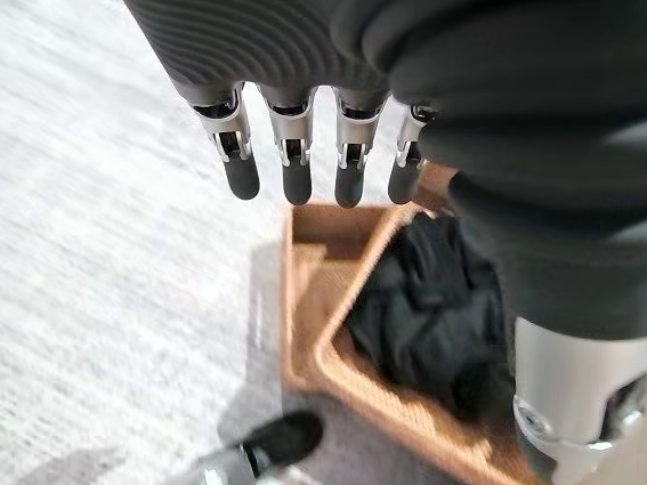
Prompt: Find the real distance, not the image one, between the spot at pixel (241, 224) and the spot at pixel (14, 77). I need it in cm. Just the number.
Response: 57.3

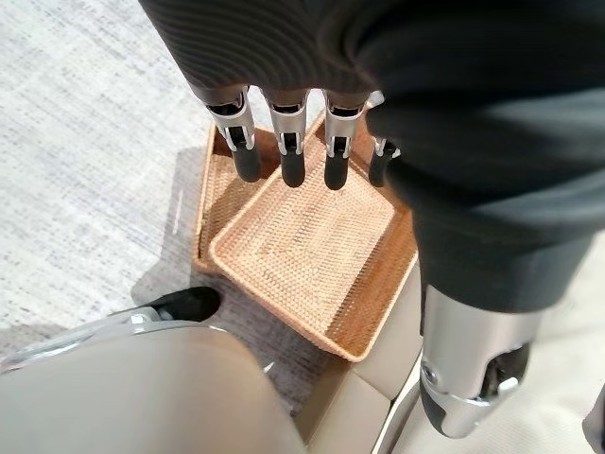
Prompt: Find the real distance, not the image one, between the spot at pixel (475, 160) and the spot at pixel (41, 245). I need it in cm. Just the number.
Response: 70.9

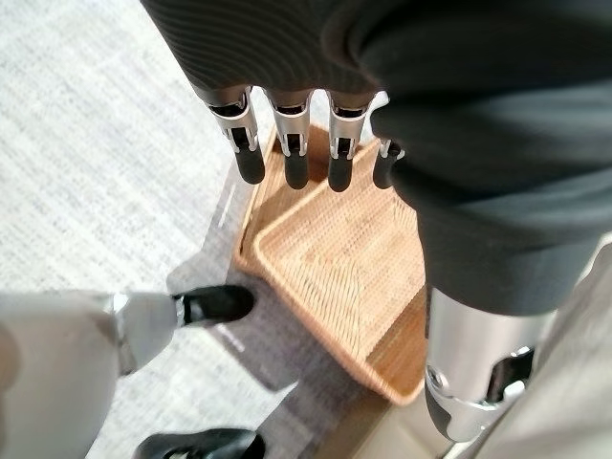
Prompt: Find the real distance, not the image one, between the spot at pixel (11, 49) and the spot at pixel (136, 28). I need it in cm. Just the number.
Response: 22.5

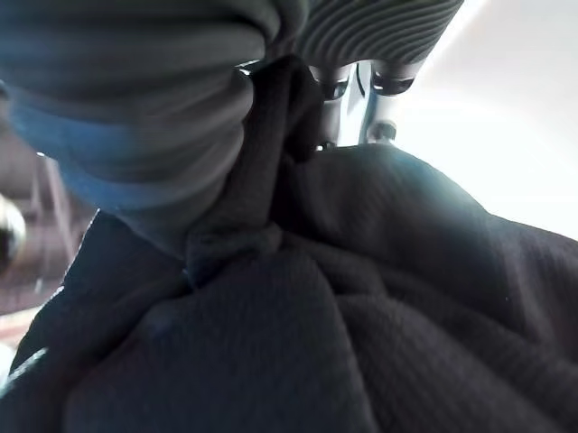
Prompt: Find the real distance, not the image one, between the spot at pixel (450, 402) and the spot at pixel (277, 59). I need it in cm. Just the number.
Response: 9.4

